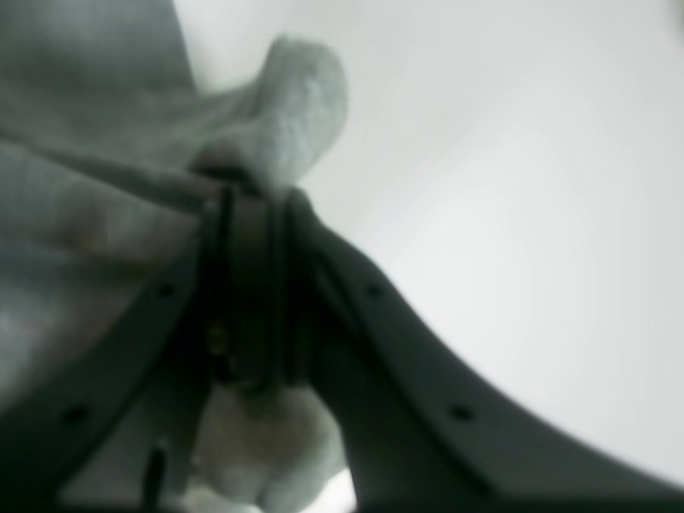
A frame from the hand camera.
> Estimate the camera's range to point [634, 96].
Options: 0.703 m | 0.346 m
0.346 m
> Estimate the camera's range to point [617, 213].
Options: 0.617 m | 1.122 m | 0.187 m | 0.339 m
0.339 m
> Estimate the camera's range to point [141, 370].
Options: 0.062 m | 0.040 m
0.062 m
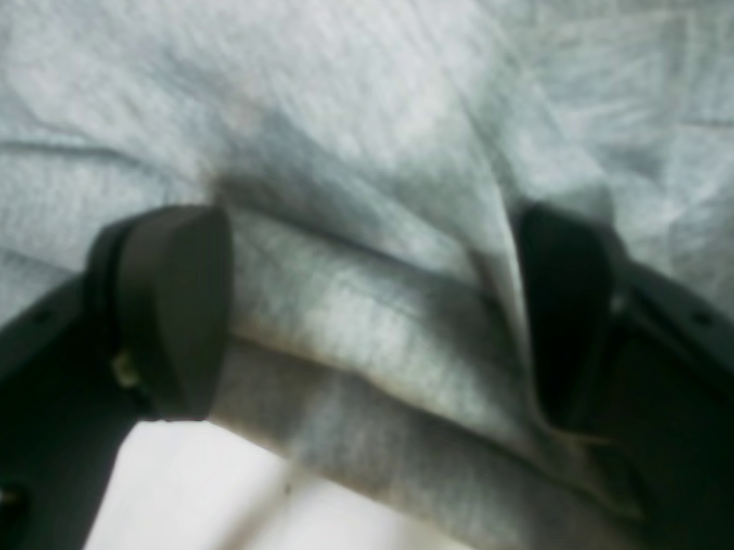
> Estimate the camera's range to point [270, 357].
Options: 0.113 m | 0.044 m | 0.183 m | 0.070 m
0.113 m
> Estimate the camera's range to point [190, 464].
Options: 0.704 m | 0.155 m | 0.073 m | 0.330 m
0.155 m
> Estimate the camera's range to point [102, 82].
Options: 0.120 m | 0.199 m | 0.549 m | 0.330 m
0.120 m
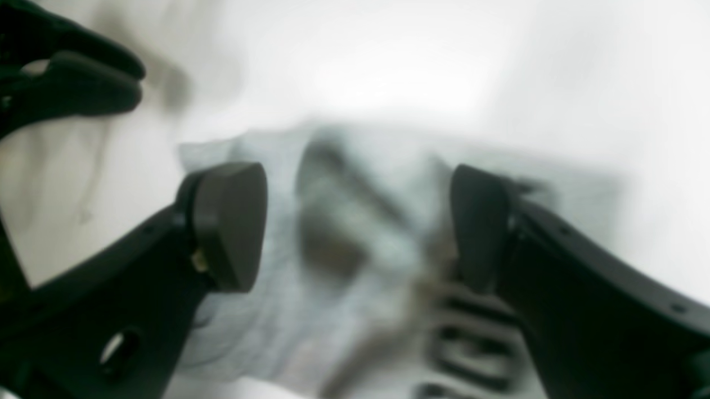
> Estimate the camera's range to point [374, 256].
Options: 0.126 m | 0.225 m
0.225 m
> Estimate the camera's range to point [334, 16].
Options: 0.307 m | 0.176 m
0.307 m
> Estimate the camera's range to point [85, 203].
Options: 0.348 m | 0.231 m
0.348 m
